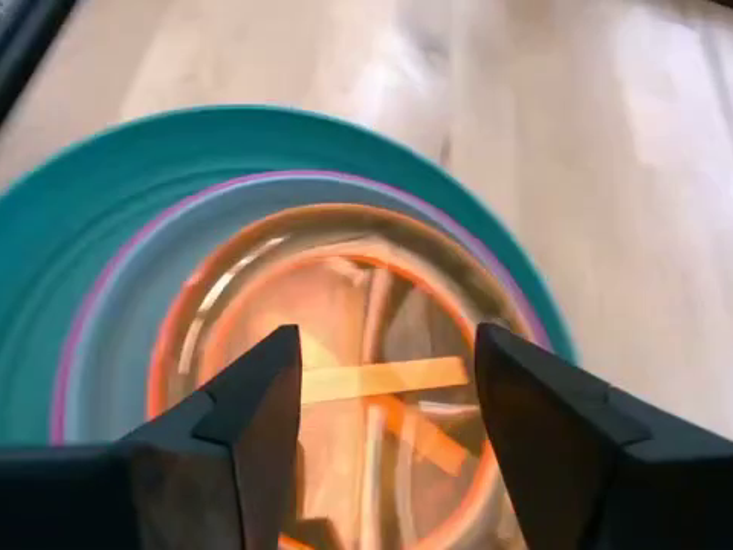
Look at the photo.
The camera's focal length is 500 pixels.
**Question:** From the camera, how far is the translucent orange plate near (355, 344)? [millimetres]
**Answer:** 200 millimetres

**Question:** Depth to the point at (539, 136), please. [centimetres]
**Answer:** 33.8 centimetres

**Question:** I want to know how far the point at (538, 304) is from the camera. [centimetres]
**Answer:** 22.6 centimetres

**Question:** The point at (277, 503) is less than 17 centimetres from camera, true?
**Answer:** yes

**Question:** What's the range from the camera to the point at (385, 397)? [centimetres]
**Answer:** 19.4 centimetres

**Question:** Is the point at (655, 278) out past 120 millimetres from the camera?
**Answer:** yes

